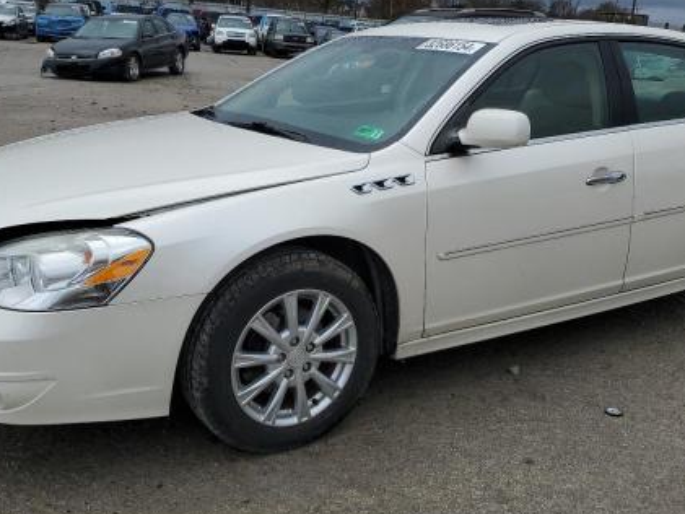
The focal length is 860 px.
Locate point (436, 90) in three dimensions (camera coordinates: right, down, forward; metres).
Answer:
(0.40, -0.71, 3.66)

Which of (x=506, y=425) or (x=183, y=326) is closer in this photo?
(x=183, y=326)

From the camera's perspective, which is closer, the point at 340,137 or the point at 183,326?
the point at 183,326

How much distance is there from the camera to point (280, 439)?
128 inches

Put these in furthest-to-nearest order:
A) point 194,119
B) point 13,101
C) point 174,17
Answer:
point 174,17 → point 13,101 → point 194,119

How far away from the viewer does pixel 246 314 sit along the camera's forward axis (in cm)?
304

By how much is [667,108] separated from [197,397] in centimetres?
274

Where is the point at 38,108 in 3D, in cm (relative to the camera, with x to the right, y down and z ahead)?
(-462, -227, 1322)

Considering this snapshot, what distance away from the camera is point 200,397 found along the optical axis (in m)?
3.05

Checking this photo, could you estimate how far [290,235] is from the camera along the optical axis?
3093mm

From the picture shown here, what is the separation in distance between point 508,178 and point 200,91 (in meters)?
14.9

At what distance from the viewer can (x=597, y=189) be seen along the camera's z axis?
3877 millimetres

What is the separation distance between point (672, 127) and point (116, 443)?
2.96 metres

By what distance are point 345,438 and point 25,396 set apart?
1232 mm

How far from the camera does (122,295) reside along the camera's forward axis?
282 centimetres

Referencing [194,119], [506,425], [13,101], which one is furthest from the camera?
[13,101]

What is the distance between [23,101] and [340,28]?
32724mm

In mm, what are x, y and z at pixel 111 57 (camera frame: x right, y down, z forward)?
(-4780, -4131, 17915)

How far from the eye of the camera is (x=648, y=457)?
11.0 feet

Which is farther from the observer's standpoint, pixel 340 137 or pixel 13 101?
pixel 13 101

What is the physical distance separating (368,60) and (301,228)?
1397 mm

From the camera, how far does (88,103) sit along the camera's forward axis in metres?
14.3

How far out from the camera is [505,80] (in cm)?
374
